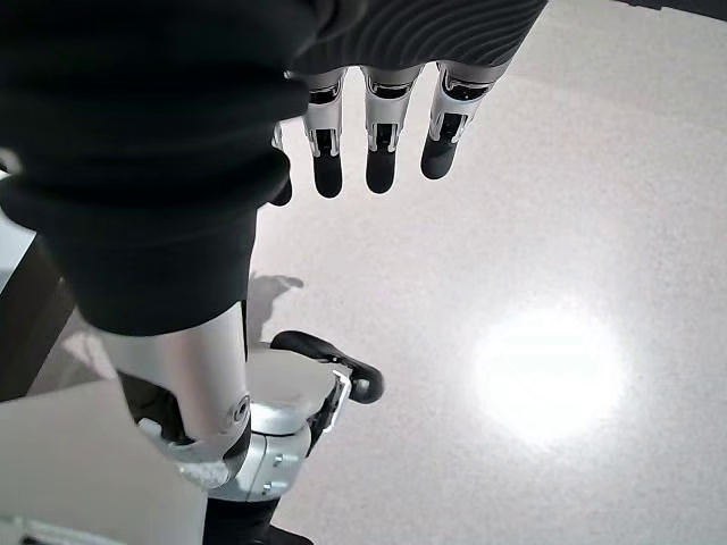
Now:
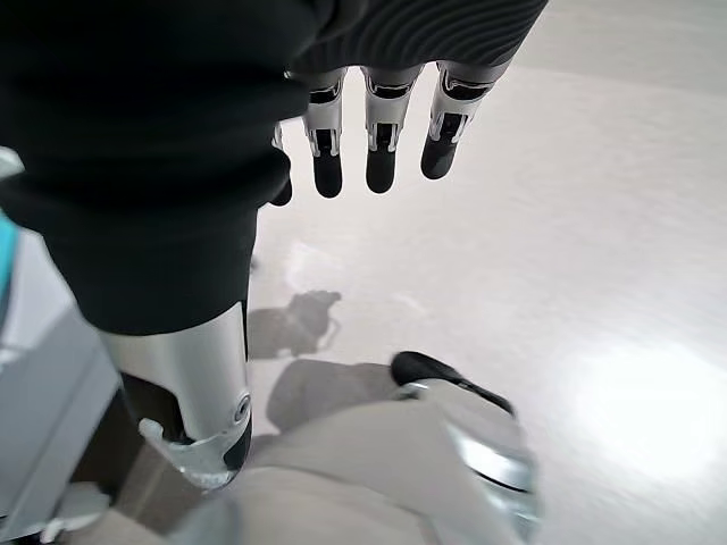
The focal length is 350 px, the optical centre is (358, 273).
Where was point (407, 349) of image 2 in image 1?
[288, 328]
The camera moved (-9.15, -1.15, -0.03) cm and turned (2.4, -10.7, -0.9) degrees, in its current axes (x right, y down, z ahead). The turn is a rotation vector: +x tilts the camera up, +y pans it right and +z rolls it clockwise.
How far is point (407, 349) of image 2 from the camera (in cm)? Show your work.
Match in image 1: (288, 328)
Lens distortion: small
Corrected for the turn = (288, 328) rotated by (-2.4, 10.7, 0.9) degrees = (353, 341)
Shift in x = 353 - 407 = -54 px
Pixels from centre = 353 - 358 = -5 px
Depth = (focal length * move right - pixels from centre * move ahead) / shift = (350 * (-9.15) - (-5) * (-0.03)) / (-54) = (-3202.5 - 0.15) / (-54) = -3202.65 / (-54) = 59.3 cm
